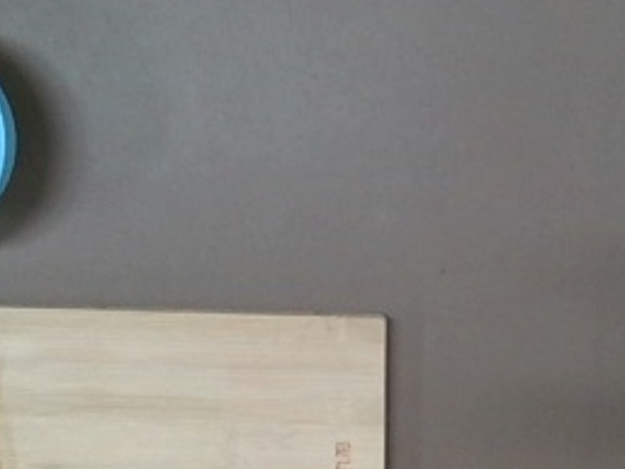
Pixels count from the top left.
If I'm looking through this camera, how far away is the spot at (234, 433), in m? 0.625 m
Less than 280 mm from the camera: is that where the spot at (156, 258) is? no
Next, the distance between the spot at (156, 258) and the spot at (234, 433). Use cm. 12.5 cm
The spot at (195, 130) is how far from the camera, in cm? 62.5 cm
